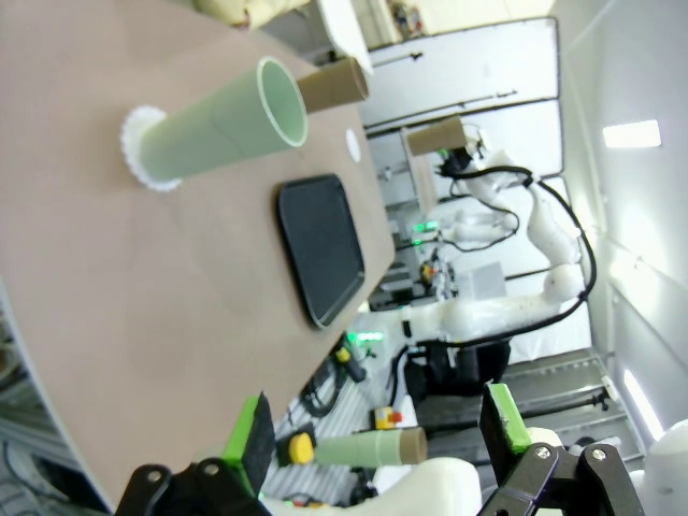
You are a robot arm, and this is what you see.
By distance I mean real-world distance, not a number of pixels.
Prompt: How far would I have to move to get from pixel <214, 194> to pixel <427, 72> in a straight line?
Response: 376.6 cm

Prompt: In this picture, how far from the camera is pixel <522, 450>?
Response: It's about 8.7 cm away.

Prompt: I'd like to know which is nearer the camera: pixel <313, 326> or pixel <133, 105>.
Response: I'd say pixel <133, 105>.

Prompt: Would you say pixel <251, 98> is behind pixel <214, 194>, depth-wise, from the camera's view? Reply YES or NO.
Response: NO

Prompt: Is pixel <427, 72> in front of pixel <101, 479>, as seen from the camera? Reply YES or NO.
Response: NO

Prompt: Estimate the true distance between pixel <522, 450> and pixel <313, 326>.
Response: Somewhere around 58.6 cm.

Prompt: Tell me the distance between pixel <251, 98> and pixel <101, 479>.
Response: ~34.1 cm

